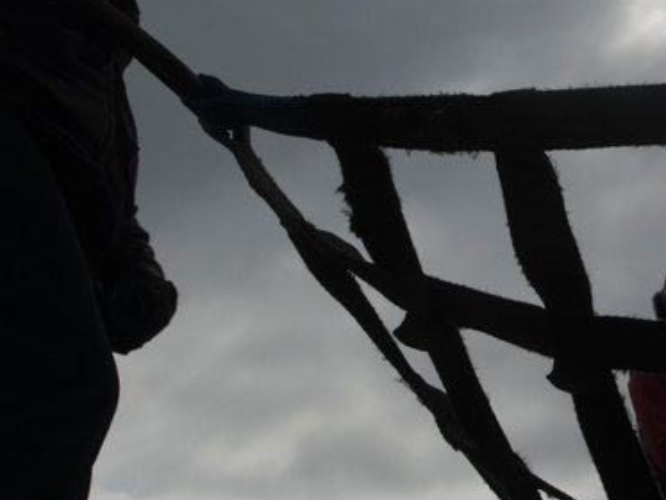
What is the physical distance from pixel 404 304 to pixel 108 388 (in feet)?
1.29

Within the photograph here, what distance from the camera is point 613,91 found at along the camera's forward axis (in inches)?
56.0

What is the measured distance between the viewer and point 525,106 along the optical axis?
1.52 m

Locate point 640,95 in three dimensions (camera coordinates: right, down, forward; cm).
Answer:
(32, -16, 140)

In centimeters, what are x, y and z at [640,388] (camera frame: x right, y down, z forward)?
(121, 55, 528)

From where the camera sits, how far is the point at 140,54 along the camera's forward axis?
7.09 ft

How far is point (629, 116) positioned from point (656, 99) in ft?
0.12

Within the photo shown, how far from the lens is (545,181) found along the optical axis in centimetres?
152

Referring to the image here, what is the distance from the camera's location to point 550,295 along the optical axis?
1.52 meters

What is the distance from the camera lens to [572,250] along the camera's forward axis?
4.99 ft

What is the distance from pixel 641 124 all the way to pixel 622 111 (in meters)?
0.03

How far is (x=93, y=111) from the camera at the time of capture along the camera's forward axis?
2136 mm

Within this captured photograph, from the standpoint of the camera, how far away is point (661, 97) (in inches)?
54.3

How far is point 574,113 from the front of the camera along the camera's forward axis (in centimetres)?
146

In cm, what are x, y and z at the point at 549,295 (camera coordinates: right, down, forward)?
(24, 5, 152)
